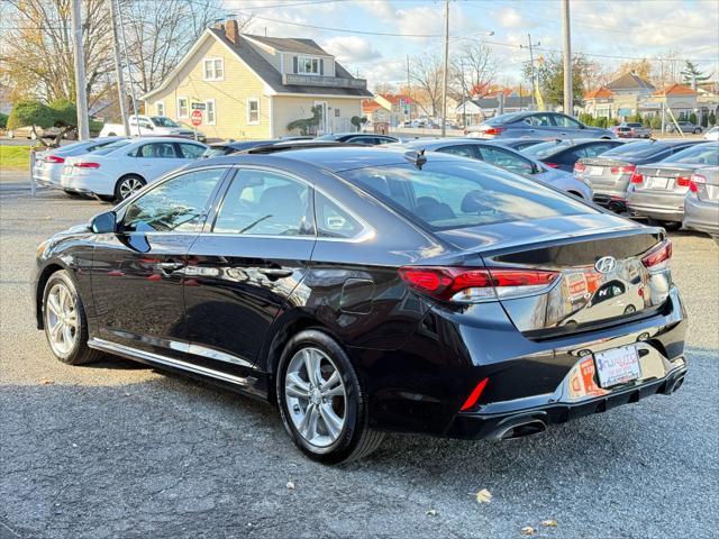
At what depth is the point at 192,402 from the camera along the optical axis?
17.3ft

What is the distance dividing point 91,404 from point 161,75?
6501 cm

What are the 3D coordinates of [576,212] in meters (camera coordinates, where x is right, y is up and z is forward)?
(1.20, 0.31, 4.59)

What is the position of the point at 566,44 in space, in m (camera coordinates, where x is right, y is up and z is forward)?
(7.20, 7.82, 28.91)

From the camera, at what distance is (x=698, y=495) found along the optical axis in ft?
12.7

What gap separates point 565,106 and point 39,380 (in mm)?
27070

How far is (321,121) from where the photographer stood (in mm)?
57250

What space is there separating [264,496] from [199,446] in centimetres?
77

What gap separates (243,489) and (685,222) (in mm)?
8698

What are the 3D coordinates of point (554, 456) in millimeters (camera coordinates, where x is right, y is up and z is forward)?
(1020, -979, 4355)

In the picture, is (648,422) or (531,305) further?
(648,422)

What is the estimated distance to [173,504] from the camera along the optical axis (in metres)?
3.80

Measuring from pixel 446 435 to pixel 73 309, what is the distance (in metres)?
3.37

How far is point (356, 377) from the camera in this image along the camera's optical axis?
3996 millimetres

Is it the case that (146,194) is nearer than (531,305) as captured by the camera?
No

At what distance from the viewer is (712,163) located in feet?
40.6

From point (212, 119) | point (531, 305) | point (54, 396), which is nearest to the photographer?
point (531, 305)

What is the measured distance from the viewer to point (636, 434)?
4.65 metres

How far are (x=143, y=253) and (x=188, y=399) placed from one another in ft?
3.21

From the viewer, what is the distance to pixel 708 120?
7788 cm

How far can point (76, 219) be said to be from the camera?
16188 millimetres

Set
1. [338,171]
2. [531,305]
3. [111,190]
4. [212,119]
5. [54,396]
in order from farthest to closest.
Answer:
[212,119] > [111,190] > [54,396] > [338,171] > [531,305]
